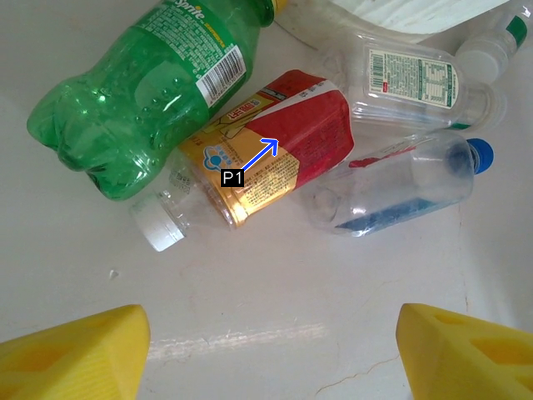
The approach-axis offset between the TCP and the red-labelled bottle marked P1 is 99 millimeters.
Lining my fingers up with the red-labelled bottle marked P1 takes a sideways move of 2 millimeters right.
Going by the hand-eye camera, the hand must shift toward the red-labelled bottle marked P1 up.
